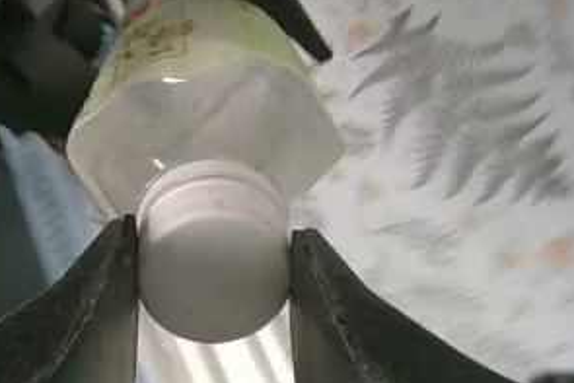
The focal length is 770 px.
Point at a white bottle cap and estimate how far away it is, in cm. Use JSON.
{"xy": [213, 255], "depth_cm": 13.5}
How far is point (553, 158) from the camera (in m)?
0.443
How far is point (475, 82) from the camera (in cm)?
47.1
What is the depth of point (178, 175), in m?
0.144
